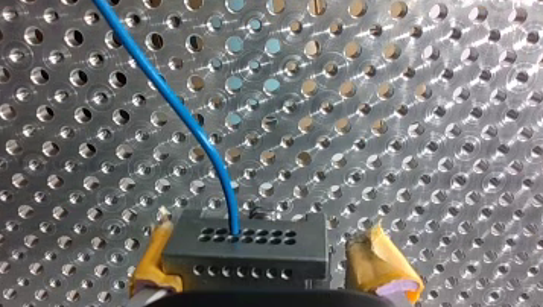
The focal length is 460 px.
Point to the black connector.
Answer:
(244, 251)

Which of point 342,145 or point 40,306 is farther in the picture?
point 40,306

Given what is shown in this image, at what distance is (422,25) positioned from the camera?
0.771ft

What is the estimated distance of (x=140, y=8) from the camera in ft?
0.752

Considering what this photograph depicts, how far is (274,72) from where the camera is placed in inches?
9.51

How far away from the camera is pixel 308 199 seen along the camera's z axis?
10.56 inches

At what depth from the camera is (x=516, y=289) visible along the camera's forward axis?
0.296 meters

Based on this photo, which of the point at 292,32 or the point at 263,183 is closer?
the point at 292,32

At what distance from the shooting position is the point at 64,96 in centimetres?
24.7

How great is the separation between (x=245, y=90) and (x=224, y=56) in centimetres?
2.0

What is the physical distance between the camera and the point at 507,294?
0.297 meters

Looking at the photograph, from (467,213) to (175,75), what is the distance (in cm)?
18.6

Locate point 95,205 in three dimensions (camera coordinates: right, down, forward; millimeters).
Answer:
(-104, 31, 267)

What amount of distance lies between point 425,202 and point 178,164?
14.5 cm

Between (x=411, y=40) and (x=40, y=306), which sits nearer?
(x=411, y=40)

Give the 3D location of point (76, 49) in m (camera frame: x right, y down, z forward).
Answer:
(-0.099, -0.053, 0.235)

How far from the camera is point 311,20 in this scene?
0.233 metres

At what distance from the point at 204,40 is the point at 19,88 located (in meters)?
0.102
